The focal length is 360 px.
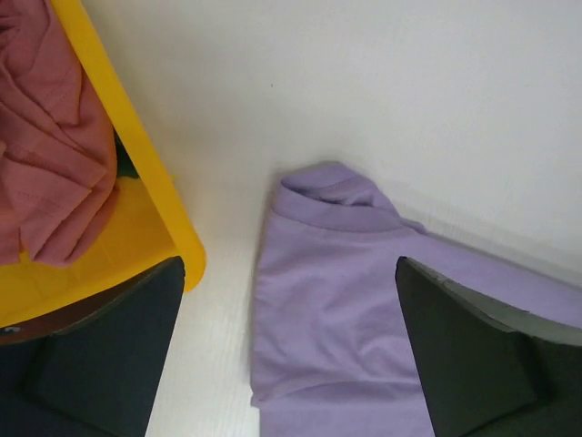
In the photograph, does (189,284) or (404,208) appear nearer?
(189,284)

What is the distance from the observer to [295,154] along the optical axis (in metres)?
0.261

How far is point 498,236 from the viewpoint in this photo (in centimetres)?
29.3

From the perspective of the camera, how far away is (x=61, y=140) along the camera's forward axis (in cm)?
19.0

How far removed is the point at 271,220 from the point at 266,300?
6.3cm

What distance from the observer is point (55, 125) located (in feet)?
0.600

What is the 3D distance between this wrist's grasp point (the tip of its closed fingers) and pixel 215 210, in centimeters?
12.7

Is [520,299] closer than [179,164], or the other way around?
[179,164]

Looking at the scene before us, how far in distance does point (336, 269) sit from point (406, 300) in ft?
0.469

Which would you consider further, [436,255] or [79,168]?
[436,255]

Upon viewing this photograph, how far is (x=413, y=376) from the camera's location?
30.2cm

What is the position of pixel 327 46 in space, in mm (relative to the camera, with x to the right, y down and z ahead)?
(25, -126, 253)

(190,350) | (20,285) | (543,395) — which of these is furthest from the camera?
(190,350)

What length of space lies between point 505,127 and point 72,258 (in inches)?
12.55

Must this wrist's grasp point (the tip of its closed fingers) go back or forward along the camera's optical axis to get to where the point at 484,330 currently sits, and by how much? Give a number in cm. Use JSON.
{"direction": "back", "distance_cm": 6.9}

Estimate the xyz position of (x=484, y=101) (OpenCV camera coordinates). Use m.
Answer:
(0.148, -0.095, 0.274)

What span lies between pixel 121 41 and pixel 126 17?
0.016 meters

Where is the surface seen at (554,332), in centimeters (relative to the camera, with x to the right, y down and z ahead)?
(5.2, 2.2, 7.1)

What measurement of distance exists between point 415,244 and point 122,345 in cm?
23.8

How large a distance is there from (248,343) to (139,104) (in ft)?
0.632

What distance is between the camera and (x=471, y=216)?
287 millimetres

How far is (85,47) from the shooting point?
0.575 feet

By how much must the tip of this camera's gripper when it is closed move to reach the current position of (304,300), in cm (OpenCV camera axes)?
(1.0, 4.3, 13.0)

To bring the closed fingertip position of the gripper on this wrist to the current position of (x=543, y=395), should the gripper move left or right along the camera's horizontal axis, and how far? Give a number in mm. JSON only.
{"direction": "right", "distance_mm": 46}

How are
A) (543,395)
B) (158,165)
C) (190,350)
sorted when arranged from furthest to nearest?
(190,350)
(158,165)
(543,395)

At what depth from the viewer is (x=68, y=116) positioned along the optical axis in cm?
18.6

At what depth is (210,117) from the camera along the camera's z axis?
250mm
